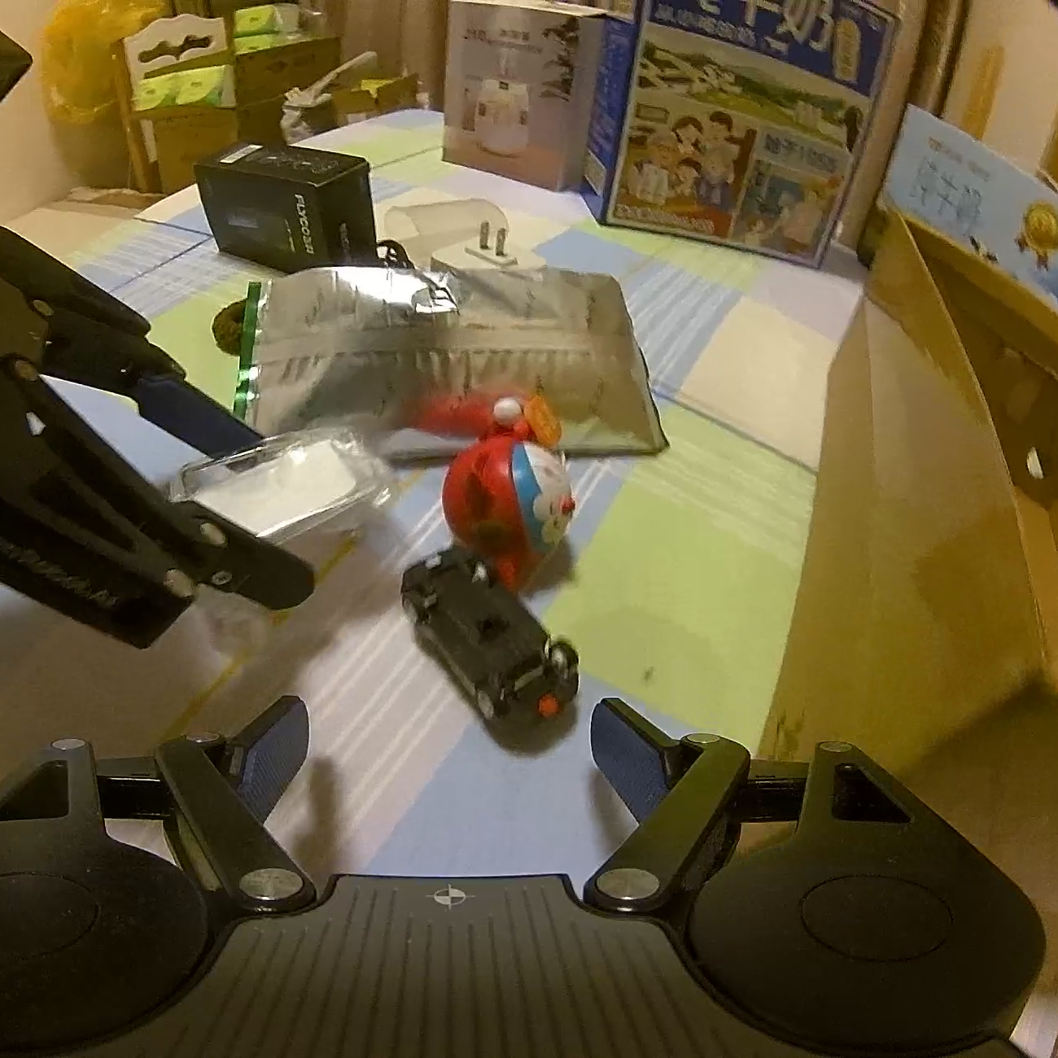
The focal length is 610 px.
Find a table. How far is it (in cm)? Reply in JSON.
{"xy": [694, 557], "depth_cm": 23.8}
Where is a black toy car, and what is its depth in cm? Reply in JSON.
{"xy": [487, 644], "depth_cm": 18.5}
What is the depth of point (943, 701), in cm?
8.3
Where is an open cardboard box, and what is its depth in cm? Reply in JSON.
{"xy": [939, 489], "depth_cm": 11.6}
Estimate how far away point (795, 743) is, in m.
0.151
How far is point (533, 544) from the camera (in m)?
0.203
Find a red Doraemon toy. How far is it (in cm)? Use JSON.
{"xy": [512, 509], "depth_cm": 19.6}
